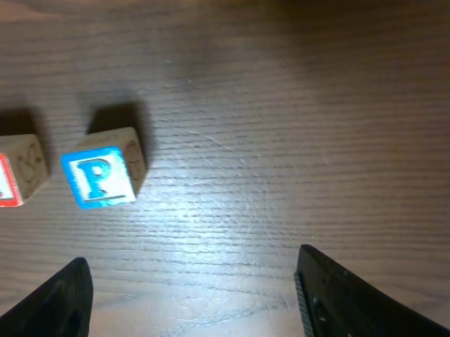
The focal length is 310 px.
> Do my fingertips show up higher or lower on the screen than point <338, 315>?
Higher.
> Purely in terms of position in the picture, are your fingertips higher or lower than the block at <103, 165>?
Lower.
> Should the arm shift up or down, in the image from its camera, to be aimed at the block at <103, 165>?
Up.
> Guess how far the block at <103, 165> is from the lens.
14.1 centimeters.
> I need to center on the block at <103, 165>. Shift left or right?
Left.
